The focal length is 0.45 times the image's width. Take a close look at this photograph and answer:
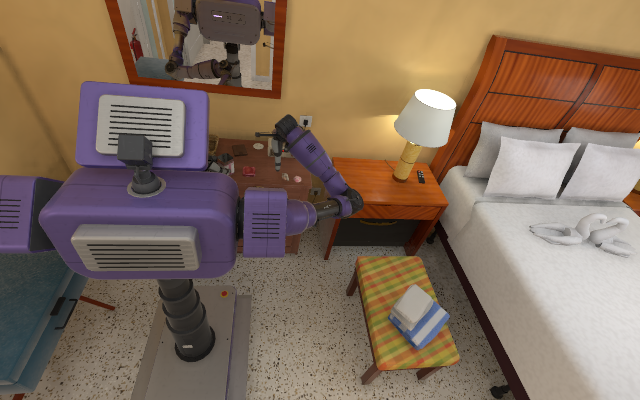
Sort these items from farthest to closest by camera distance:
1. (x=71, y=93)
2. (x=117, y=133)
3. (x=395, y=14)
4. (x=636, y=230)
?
(x=636, y=230) > (x=71, y=93) > (x=395, y=14) > (x=117, y=133)

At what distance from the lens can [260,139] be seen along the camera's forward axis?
7.015 ft

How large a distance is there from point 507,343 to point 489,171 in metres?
1.123

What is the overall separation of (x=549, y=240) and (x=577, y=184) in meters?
0.609

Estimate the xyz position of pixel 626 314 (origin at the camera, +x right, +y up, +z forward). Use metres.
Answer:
(1.606, -0.600, 1.562)

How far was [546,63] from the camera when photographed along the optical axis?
1.849m

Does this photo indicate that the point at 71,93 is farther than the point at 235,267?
No

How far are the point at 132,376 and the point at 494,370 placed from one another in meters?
2.289

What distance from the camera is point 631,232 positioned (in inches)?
80.90

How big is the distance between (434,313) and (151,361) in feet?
5.172

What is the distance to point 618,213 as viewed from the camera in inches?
86.16

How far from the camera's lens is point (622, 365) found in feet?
4.458

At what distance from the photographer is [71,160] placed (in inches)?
82.79

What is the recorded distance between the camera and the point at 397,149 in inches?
91.82

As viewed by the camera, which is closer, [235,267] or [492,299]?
[492,299]

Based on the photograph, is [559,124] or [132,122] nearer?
[132,122]

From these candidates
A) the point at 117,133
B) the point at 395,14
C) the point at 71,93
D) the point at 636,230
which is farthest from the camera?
the point at 636,230

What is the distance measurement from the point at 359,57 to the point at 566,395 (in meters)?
2.023

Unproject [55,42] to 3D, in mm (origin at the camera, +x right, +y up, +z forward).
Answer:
(-1399, 833, 1578)

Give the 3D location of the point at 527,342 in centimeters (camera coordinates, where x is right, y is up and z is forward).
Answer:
(110.6, -75.9, 158.9)

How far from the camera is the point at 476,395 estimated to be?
1.909 metres

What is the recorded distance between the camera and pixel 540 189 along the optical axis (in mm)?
2031

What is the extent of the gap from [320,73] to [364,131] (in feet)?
1.790
